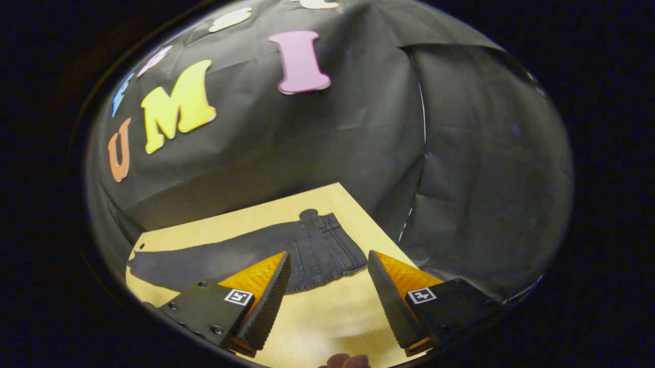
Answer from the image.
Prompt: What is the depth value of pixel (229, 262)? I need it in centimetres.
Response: 27.7 centimetres

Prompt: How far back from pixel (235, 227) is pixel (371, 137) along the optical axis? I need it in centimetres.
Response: 12.7 centimetres

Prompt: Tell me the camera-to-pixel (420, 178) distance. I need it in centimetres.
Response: 67.3 centimetres

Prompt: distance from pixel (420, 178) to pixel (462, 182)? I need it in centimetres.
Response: 21.1 centimetres

